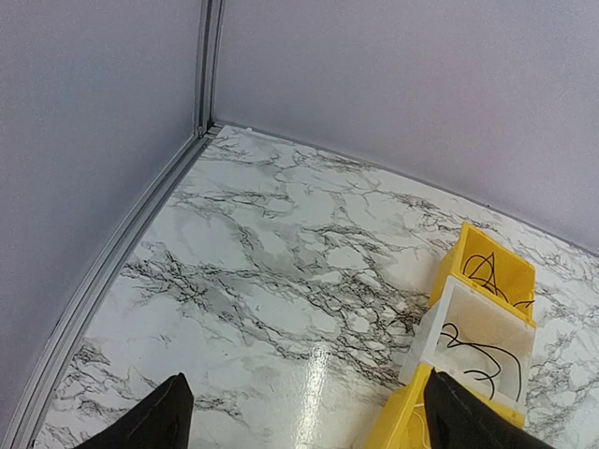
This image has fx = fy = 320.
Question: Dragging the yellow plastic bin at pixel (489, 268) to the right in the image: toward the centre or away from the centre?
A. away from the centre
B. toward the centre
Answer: A.

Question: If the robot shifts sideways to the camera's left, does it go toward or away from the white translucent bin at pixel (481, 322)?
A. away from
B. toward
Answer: A.

